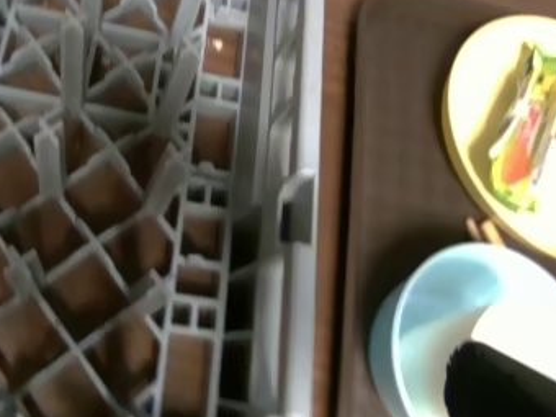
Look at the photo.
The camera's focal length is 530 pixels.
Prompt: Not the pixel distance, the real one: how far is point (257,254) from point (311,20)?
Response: 11.5 cm

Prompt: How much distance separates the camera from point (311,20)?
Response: 25.2 cm

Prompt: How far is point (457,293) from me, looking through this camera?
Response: 33.4 cm

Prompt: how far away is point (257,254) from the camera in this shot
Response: 26.4 cm

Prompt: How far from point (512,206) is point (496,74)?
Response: 10.3 cm

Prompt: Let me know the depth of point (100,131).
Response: 28.2 cm

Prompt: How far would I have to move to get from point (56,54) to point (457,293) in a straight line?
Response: 27.4 cm

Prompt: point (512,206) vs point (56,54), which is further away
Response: Point (512,206)

